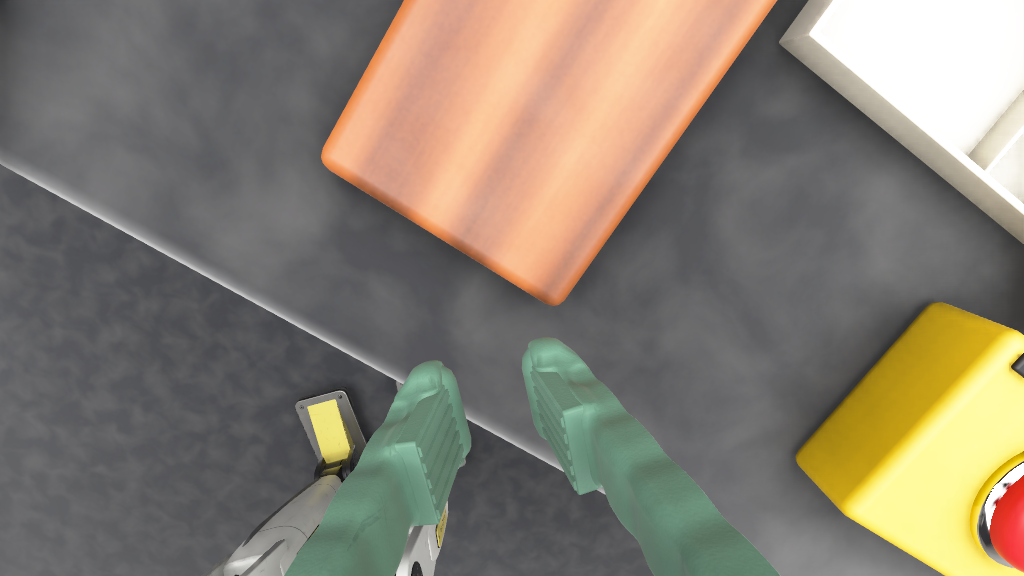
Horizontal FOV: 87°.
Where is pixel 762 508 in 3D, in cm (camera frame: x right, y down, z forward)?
(12.9, 11.3, 27.8)

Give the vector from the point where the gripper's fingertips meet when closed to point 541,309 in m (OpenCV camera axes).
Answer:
(0.018, -0.025, 0.067)

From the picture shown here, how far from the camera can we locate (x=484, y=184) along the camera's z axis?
0.661 feet

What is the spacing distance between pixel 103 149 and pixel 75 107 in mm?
17

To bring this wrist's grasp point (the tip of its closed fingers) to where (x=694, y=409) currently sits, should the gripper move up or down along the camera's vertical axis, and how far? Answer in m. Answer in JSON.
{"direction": "down", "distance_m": 0.024}

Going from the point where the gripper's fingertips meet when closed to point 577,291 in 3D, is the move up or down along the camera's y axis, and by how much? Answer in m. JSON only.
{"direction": "up", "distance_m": 0.033}

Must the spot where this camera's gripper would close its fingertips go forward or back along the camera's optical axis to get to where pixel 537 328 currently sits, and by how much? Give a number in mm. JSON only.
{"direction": "forward", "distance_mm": 69}

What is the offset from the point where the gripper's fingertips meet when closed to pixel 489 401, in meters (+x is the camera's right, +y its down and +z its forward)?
(-0.005, 0.018, 0.079)

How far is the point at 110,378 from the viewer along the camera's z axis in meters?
1.062

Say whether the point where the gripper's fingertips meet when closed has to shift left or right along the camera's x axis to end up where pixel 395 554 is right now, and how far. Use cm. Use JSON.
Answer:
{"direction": "left", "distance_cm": 2.1}

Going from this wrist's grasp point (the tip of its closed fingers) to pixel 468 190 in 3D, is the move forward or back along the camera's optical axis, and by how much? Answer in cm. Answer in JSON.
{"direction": "forward", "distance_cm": 2.8}

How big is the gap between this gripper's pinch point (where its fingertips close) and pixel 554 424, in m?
0.034

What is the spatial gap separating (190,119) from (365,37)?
7.6 centimetres

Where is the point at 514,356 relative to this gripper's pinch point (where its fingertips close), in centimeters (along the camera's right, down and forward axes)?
(0.6, -0.3, 7.3)

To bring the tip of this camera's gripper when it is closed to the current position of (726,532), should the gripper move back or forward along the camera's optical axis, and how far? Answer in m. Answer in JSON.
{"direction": "back", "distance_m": 0.083}

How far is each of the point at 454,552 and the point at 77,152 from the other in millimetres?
1206

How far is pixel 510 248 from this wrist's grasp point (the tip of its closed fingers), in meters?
0.061

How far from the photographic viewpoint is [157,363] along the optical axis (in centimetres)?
105.9

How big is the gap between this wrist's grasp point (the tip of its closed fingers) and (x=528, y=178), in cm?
8.1

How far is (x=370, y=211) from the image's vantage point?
0.734 feet
